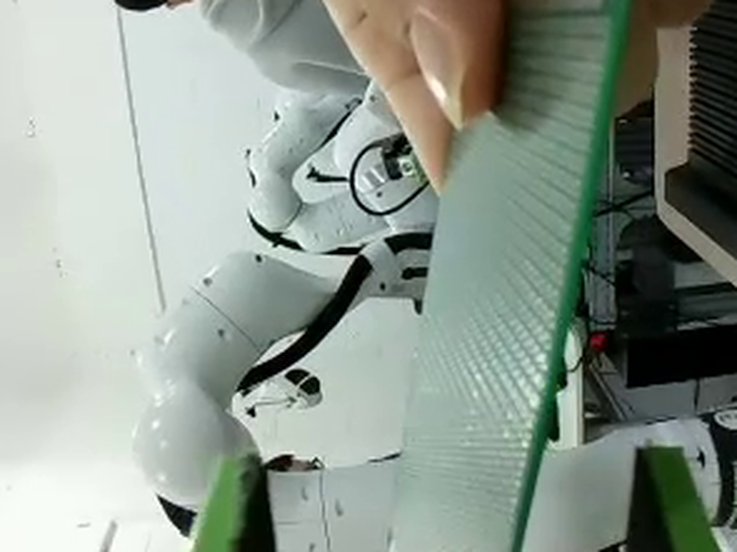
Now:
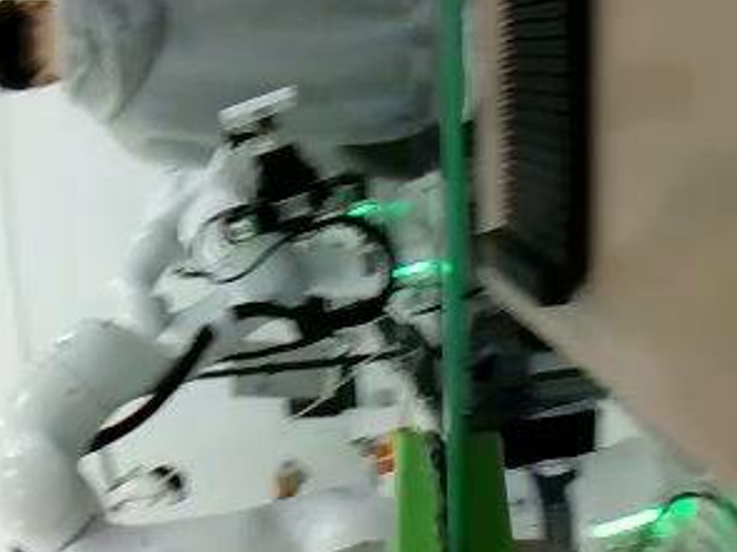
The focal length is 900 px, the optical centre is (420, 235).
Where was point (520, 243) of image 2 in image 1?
[717, 189]
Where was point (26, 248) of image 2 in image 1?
[146, 147]
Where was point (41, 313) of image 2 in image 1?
[162, 211]
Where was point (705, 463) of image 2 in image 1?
out of view
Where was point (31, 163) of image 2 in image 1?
[150, 62]
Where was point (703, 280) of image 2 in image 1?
out of view
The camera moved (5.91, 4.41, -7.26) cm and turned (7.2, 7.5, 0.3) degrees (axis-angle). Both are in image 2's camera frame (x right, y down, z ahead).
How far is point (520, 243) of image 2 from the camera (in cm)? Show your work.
Same point in image 1: (717, 189)
Lens distortion: too large to triangulate
Estimated depth ≈ 84.5 cm
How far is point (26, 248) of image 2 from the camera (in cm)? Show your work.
Same point in image 1: (146, 147)
Lens distortion: too large to triangulate
Estimated depth ≈ 487.6 cm
